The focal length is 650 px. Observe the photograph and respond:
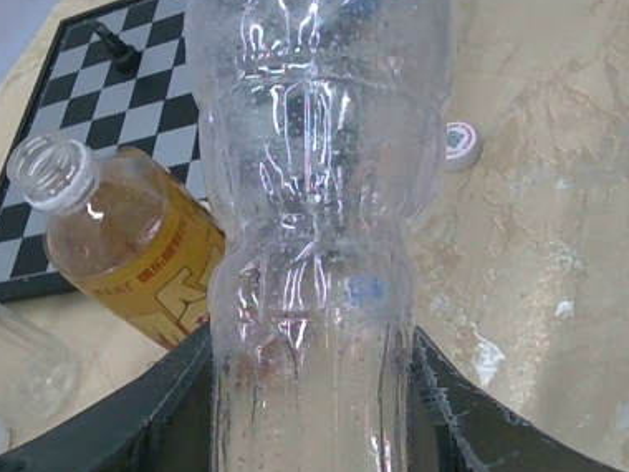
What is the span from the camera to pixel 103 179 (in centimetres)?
26.5

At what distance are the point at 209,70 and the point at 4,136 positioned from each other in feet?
1.91

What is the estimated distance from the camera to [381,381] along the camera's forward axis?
103 millimetres

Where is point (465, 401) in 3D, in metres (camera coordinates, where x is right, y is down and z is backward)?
(0.023, 0.025, -0.096)

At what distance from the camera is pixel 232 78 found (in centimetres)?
11.2

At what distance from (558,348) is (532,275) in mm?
43

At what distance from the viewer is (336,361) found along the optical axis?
10.1cm

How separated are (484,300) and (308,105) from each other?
0.854 feet

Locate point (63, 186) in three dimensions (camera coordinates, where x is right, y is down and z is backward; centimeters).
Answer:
(-9.5, -1.9, -25.1)

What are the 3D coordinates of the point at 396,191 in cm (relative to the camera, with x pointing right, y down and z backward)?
(1.4, -0.8, -11.2)

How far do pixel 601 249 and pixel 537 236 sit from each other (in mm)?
35

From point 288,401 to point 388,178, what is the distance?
0.133 feet

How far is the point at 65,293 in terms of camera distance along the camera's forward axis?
0.47m

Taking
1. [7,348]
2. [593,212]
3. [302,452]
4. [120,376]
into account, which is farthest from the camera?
[120,376]

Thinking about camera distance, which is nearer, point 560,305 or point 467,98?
point 560,305

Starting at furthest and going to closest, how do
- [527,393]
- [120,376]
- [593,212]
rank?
[120,376] > [593,212] > [527,393]

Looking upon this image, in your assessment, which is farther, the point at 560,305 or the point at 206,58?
the point at 560,305

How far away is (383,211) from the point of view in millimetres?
109

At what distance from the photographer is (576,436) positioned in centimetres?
29.0

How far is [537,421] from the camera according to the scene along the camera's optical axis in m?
0.30

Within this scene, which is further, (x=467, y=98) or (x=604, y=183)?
(x=467, y=98)

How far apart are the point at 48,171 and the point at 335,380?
0.19 meters

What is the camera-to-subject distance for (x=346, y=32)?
10.8cm
